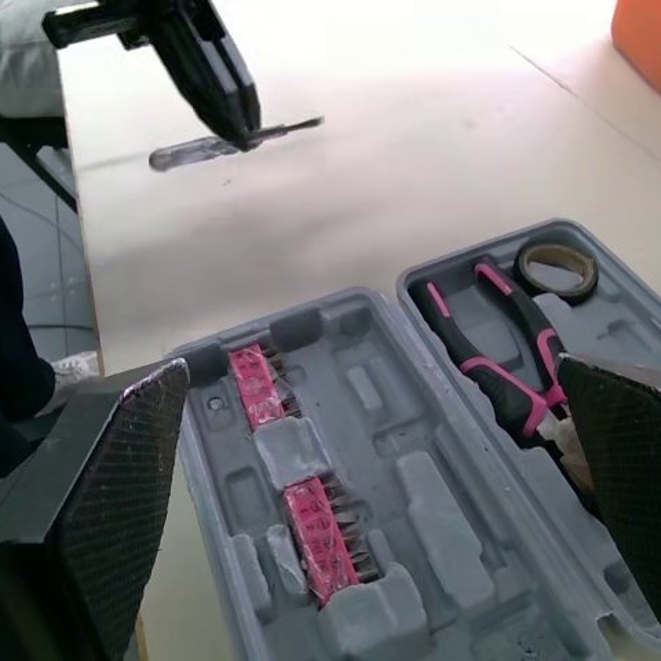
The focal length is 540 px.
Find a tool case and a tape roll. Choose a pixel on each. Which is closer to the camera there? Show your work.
Tool case: at (497, 570), depth ~ 20.8 cm
Tape roll: at (550, 254), depth ~ 31.2 cm
Depths: 20.8 < 31.2
Closer: tool case
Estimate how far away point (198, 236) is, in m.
0.357
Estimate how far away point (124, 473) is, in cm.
7.1
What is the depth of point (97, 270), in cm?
34.5
